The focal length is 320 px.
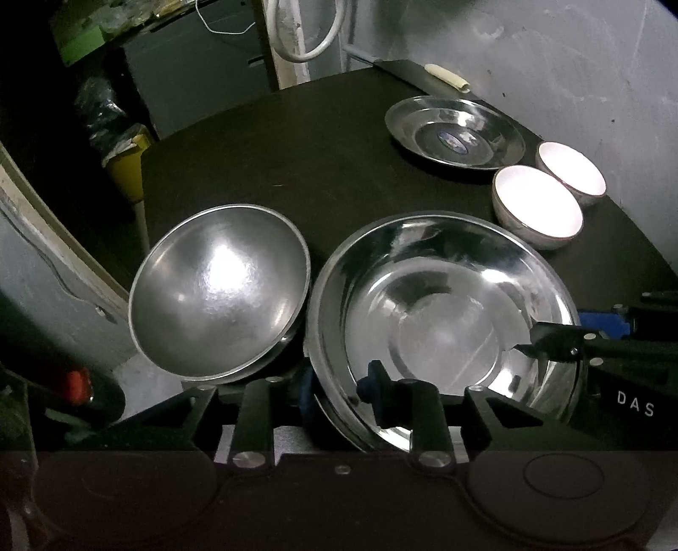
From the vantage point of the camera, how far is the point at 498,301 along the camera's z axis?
201 mm

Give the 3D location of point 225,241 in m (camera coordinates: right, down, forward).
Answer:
(-0.087, -0.038, 0.219)

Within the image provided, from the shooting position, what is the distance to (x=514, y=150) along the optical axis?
0.28 metres

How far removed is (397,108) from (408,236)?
0.707 feet

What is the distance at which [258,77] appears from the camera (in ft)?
2.93

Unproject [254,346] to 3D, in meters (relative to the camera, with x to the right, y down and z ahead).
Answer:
(-0.057, 0.035, 0.196)

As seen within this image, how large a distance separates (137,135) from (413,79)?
137.4cm

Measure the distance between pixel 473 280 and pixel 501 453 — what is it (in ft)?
0.55

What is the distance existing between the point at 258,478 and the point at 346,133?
36.2cm

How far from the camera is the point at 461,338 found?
0.20 metres

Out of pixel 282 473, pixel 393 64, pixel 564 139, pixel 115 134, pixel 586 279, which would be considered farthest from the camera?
pixel 115 134

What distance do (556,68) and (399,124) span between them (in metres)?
0.23

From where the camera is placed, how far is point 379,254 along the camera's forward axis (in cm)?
20.1

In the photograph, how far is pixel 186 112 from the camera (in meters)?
0.86

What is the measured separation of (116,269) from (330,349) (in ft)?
3.38

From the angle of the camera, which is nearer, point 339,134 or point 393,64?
point 339,134

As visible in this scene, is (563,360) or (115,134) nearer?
(563,360)

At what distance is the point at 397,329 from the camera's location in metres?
0.19

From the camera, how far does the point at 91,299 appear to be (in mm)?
739

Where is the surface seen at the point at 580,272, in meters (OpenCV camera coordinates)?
(0.214, -0.018, 0.227)

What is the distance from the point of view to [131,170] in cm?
124.5

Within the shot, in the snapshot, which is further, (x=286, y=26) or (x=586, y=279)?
(x=286, y=26)

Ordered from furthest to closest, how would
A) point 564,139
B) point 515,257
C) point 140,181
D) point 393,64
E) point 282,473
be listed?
point 140,181 → point 393,64 → point 564,139 → point 515,257 → point 282,473
